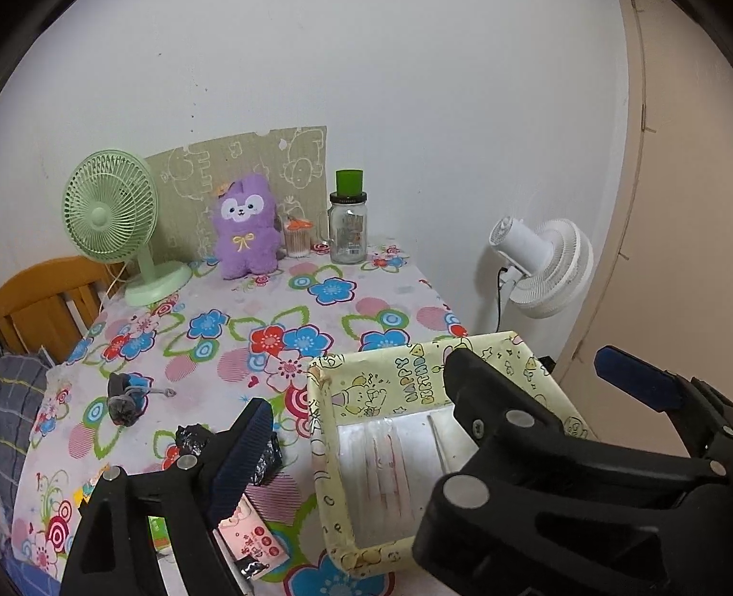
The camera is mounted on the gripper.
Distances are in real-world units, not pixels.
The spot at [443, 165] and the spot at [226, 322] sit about 60.9 cm from each other.
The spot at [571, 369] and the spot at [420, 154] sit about 115.5 cm from each other.
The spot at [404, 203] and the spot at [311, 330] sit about 44.3 cm from each other.
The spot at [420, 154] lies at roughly 65.1 cm from the camera.
